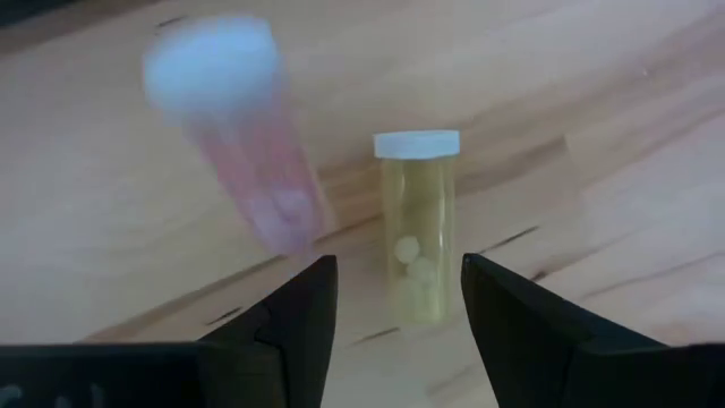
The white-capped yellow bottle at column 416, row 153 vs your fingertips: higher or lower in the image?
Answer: Higher
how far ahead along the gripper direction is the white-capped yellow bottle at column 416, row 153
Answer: ~13 mm
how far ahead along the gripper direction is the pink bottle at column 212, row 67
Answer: ~26 mm
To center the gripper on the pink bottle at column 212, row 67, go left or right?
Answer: Left
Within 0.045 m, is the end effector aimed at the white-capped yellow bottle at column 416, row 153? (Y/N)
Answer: Y
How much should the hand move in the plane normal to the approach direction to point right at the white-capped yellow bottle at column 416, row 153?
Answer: Right: 5 mm; up: 33 mm
